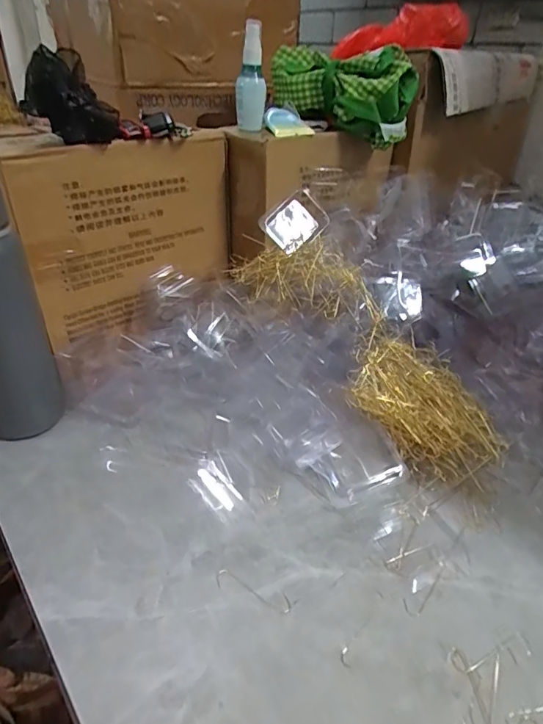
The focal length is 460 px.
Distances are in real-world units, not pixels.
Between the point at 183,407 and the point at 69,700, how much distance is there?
0.298m

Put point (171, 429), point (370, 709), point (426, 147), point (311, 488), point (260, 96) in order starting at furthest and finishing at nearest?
point (426, 147), point (260, 96), point (171, 429), point (311, 488), point (370, 709)

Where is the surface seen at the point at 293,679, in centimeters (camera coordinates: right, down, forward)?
(1.5, 21.7, 31.4)

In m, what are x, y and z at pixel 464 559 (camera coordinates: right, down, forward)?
(0.166, 0.170, 0.396)

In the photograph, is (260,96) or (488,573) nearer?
(488,573)

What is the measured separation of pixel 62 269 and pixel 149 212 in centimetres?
12.9

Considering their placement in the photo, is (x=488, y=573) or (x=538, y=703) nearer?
(x=538, y=703)

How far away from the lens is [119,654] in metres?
0.323

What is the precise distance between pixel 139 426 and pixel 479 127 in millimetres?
763

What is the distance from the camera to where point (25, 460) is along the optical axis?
1.565 feet

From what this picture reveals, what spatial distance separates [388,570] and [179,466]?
8.85 inches

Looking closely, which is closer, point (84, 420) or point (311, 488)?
point (311, 488)

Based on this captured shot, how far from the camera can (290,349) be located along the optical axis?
59.0 centimetres

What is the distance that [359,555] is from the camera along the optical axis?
1.301 ft

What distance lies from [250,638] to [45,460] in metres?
0.282

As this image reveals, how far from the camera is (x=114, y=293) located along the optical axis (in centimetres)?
58.8

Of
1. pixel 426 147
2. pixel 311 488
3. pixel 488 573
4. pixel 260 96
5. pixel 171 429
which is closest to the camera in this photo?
pixel 488 573

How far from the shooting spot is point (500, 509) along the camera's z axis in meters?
0.440

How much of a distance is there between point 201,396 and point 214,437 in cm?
7.1

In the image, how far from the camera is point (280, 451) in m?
0.491

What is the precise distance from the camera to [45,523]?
41.5cm

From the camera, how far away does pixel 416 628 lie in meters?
0.345

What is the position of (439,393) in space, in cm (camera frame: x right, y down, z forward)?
(17.5, 3.3, 48.0)
